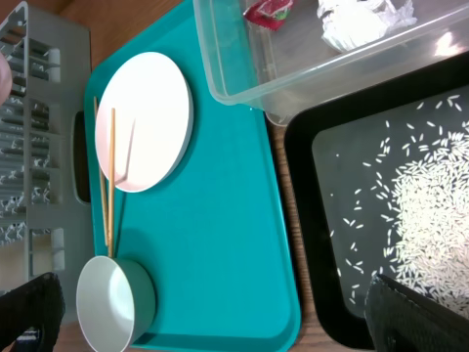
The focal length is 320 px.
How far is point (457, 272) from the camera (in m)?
0.23
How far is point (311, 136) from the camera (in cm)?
29.4
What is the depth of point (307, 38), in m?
0.31
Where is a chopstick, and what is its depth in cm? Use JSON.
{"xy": [102, 176], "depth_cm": 48.1}
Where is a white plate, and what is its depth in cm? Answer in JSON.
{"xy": [148, 94], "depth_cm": 43.4}
